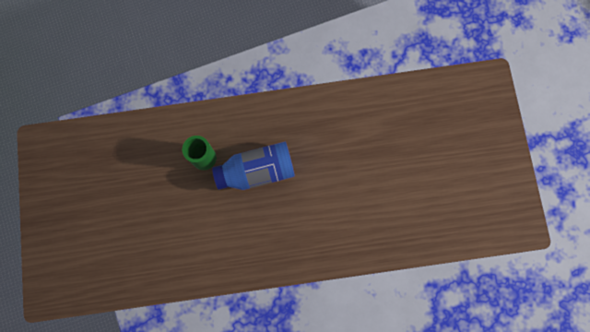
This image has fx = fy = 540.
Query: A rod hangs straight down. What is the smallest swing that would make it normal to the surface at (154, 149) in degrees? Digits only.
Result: 0
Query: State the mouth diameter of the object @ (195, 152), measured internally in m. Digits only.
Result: 0.03
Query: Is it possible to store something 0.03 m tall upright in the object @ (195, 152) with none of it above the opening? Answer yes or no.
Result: Yes.
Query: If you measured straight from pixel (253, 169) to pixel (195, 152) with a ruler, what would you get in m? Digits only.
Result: 0.10
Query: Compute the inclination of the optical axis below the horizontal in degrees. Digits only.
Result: 78
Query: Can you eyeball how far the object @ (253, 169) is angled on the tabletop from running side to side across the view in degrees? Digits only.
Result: 15
